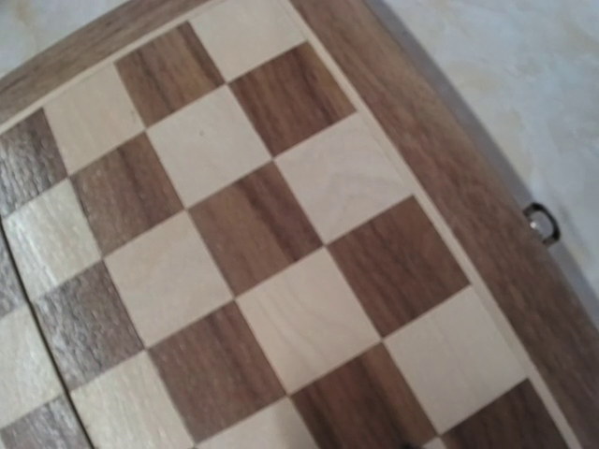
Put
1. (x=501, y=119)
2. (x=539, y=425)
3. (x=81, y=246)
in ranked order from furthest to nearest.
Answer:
(x=501, y=119) > (x=81, y=246) > (x=539, y=425)

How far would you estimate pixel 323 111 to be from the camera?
0.144 meters

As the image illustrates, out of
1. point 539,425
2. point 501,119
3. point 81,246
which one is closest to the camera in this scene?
point 539,425

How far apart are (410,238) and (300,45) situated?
0.234 feet

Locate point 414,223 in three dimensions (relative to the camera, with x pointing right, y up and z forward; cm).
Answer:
(3.4, 0.0, 13.4)

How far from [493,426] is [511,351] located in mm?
21

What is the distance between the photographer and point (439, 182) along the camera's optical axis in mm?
136

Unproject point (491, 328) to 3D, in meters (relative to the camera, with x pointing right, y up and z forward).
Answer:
(0.055, -0.029, 0.125)

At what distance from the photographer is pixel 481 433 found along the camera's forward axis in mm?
119

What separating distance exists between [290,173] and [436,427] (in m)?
0.083

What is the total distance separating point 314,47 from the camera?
0.490ft

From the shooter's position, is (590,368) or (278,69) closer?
(590,368)

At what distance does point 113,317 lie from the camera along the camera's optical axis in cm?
13.4

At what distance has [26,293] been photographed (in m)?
0.138

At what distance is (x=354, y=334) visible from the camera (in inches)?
5.05

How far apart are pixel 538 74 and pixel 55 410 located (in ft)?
0.671

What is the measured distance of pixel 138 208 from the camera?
0.463 feet

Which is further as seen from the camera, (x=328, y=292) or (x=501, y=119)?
(x=501, y=119)

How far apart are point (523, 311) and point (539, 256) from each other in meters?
0.017

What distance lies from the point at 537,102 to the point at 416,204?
2.96 inches

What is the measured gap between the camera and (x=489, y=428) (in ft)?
0.391

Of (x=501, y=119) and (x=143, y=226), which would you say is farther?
(x=501, y=119)

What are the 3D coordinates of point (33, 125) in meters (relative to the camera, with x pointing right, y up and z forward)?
(-0.091, 0.034, 0.151)
